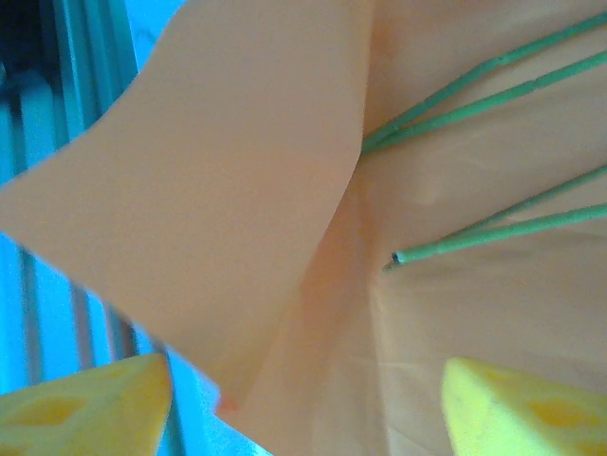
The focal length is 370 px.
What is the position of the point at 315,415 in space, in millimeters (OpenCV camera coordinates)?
(5, 80, 161)

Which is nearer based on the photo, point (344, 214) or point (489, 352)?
point (489, 352)

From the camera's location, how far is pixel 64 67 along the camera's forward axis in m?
0.234

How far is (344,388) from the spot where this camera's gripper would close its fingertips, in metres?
0.077

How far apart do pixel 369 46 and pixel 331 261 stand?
0.113 m

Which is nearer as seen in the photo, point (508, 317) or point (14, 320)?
point (508, 317)

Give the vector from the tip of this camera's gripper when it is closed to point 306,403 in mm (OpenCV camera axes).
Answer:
(1, 39, 69)

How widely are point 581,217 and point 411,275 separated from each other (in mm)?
76

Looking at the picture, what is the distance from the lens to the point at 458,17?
19.1cm

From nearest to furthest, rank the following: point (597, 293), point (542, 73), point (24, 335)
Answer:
point (597, 293)
point (542, 73)
point (24, 335)

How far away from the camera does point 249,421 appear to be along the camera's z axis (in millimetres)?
165

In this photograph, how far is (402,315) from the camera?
164 mm

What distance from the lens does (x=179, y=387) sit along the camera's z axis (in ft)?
0.571

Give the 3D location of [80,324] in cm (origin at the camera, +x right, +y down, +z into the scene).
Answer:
(-11.6, 4.9, 19.3)

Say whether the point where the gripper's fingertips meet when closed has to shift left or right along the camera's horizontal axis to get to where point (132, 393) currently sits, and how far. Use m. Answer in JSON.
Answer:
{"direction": "left", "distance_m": 0.036}

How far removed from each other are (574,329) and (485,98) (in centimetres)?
11.0

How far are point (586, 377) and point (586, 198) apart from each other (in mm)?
74

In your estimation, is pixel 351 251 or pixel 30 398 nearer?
pixel 30 398

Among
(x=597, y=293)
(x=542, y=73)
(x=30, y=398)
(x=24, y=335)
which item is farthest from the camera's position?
(x=24, y=335)

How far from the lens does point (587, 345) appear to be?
148mm

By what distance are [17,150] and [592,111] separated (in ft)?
1.023

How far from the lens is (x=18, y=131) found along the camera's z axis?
23.0cm

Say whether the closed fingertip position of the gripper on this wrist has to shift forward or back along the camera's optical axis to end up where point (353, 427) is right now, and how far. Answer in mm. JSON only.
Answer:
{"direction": "forward", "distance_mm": 64}

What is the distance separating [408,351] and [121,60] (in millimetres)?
233

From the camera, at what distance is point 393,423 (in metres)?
0.154

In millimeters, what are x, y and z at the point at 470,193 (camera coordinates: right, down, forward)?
(77, -17, 170)

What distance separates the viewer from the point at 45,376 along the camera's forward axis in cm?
18.9
